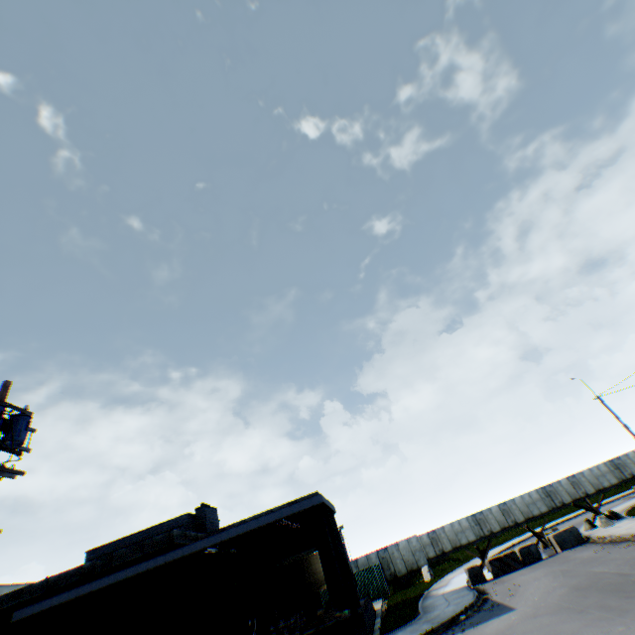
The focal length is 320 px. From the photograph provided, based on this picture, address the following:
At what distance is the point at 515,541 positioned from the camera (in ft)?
98.9

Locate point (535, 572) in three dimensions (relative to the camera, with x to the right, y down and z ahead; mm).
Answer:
(10782, 12649, 15719)

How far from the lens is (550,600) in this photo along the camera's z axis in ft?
35.9

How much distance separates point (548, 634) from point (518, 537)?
31.5 m

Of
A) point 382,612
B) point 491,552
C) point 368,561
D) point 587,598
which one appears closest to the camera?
point 587,598

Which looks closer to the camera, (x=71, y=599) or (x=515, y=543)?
(x=71, y=599)

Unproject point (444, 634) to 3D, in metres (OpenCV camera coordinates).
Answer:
(4.72, 11.83, 11.85)

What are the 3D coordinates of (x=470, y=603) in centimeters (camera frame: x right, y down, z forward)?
(673, 1256, 1393)

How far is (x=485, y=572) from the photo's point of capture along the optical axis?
21.2 meters

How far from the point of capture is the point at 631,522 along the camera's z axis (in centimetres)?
1734

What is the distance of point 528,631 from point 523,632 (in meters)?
0.15

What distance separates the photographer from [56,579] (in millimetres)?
17312

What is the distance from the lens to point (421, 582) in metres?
27.8

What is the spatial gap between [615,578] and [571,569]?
4.17 m

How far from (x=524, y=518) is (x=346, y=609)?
40286mm

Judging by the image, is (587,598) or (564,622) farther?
(587,598)

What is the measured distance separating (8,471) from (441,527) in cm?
5210

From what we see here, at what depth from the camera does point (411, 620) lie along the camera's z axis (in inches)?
591

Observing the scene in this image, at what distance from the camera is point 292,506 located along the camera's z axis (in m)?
16.3

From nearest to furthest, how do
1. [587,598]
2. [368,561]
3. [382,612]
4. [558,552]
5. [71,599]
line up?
1. [587,598]
2. [71,599]
3. [558,552]
4. [382,612]
5. [368,561]

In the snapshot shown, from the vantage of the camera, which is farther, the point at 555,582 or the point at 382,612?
the point at 382,612

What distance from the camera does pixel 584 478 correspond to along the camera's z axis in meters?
46.1

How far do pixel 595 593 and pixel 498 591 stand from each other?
656 cm
